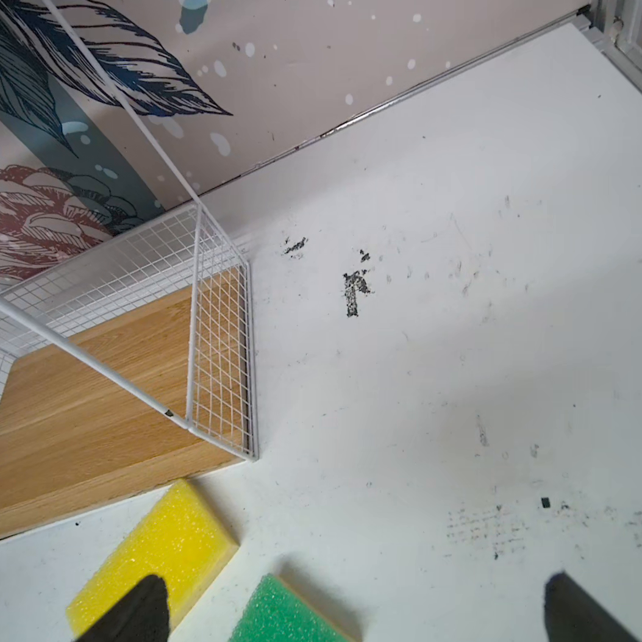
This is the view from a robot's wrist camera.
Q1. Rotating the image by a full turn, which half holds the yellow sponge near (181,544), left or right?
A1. Left

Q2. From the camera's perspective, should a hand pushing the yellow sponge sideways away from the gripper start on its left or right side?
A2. Right

